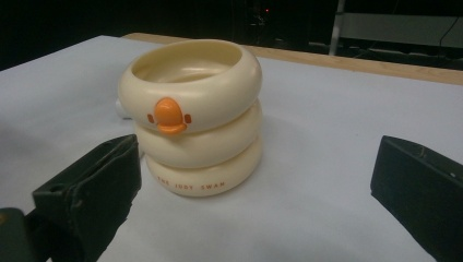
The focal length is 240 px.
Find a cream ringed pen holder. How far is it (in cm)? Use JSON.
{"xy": [190, 84], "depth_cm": 13.6}
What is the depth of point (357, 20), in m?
1.436
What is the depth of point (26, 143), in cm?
27.0
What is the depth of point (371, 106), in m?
0.273
